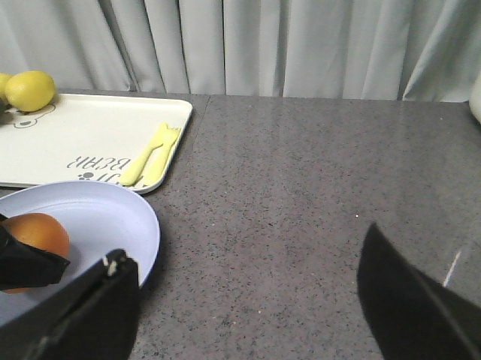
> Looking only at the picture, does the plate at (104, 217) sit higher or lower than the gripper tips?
higher
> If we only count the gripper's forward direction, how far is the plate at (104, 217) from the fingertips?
28.9 cm
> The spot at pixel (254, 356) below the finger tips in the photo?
yes
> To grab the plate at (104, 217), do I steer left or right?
left
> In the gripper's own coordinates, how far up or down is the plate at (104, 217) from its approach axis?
13.2 cm down
